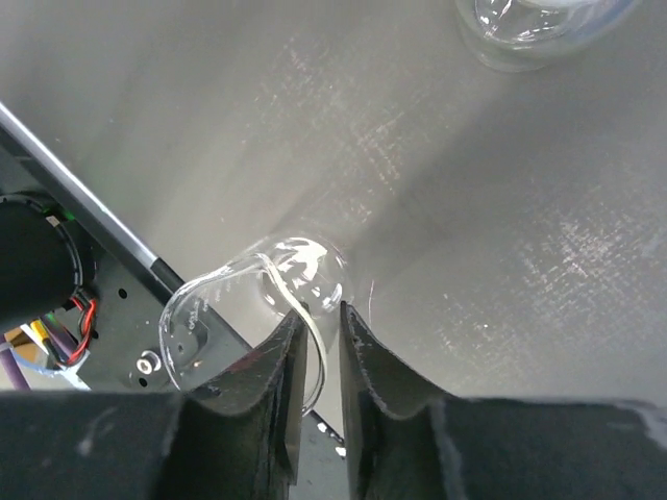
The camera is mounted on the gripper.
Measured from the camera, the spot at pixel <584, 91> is 13.8 centimeters away.
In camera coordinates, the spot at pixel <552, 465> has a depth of 3.1 centimeters.
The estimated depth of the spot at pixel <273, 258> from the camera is 19.4 centimeters.
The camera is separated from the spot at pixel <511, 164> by 15.2 centimeters.
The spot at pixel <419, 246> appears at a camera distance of 17.3 centimeters.
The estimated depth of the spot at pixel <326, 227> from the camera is 18.3 centimeters.
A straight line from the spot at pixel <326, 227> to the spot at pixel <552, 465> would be 15.6 centimeters long.
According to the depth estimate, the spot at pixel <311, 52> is 16.0 centimeters from the camera.
